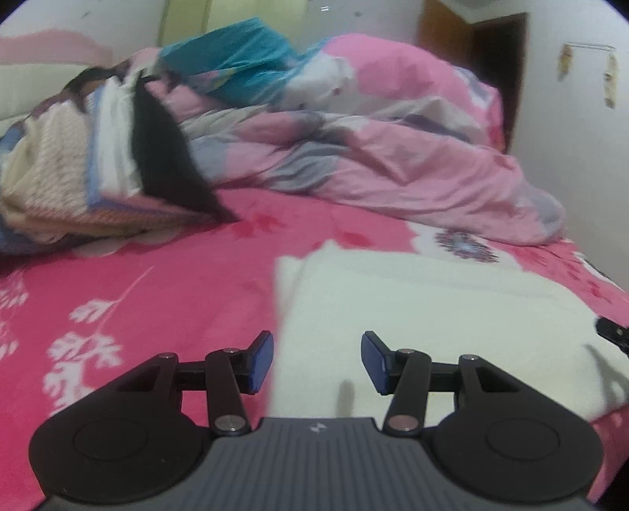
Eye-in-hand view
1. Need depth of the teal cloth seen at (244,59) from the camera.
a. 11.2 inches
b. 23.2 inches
b.
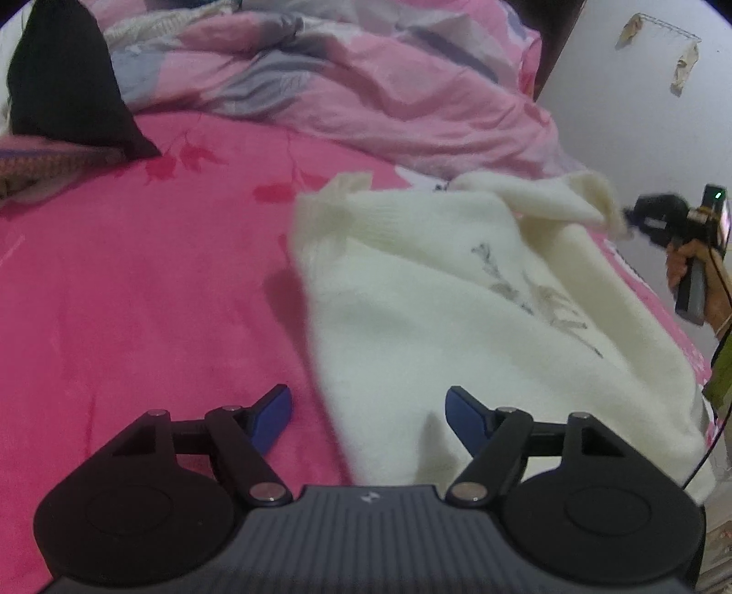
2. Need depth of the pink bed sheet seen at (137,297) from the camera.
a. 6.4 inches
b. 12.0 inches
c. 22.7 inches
a.
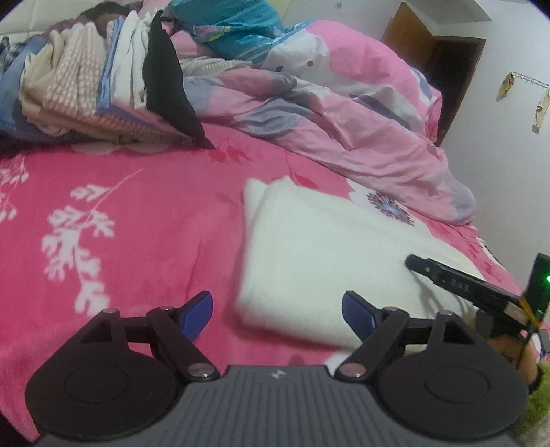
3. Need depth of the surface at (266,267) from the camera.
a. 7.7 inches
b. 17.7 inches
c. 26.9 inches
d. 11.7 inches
a.
